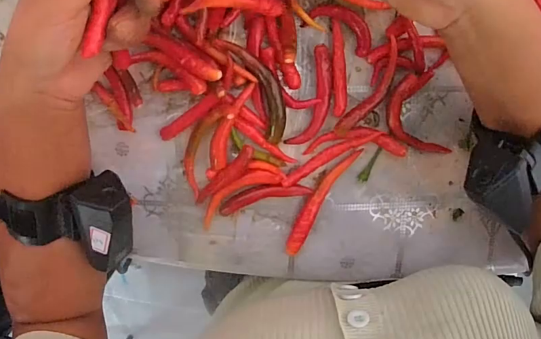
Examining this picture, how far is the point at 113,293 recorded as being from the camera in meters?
1.114

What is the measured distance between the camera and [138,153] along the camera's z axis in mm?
291

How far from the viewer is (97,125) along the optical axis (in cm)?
28.6

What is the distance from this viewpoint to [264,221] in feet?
1.003

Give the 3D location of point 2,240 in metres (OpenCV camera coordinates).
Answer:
(-0.181, 0.057, 0.244)

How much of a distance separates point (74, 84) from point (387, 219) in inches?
9.28

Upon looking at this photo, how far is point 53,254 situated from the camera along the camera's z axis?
252 mm

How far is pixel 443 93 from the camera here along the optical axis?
0.285 m

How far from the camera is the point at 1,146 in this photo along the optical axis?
0.208 m

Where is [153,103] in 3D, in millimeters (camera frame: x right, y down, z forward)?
(-83, -46, 284)

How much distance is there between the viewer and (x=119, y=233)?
0.243m

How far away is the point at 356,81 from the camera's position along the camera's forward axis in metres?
0.282

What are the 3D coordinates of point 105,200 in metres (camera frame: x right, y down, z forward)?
(-0.093, 0.020, 0.225)
